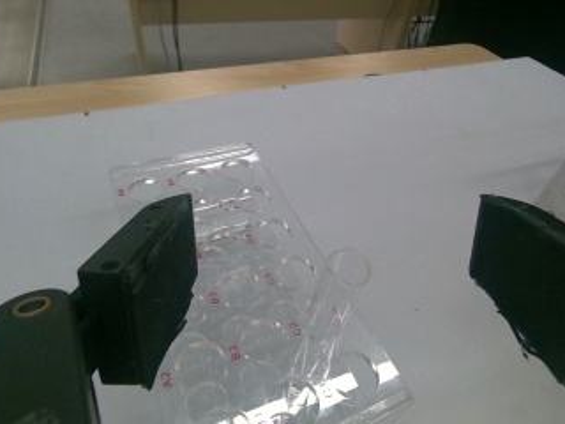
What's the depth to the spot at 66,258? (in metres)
about 0.244m

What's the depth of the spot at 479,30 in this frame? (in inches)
about 47.5in

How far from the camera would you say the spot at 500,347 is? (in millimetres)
about 222mm

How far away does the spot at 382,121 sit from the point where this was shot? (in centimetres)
about 39.0cm

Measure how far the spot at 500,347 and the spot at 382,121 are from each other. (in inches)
about 9.6in

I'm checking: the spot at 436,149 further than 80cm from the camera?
nope

